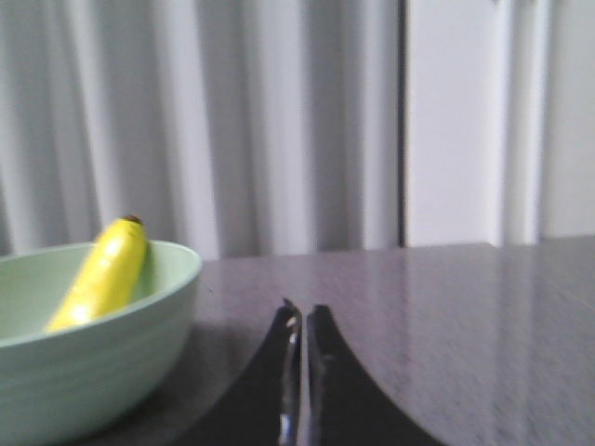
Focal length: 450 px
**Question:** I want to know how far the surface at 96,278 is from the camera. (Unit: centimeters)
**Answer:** Roughly 34.5 centimeters from the viewpoint.

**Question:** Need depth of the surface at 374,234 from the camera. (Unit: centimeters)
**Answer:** Depth: 65.7 centimeters.

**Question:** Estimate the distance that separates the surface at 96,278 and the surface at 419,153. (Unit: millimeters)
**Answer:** 442 millimeters

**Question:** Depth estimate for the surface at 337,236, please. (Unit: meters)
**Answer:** About 0.681 meters from the camera.

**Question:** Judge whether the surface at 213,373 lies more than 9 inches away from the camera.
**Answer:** Yes.

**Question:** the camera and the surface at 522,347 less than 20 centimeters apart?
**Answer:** No.

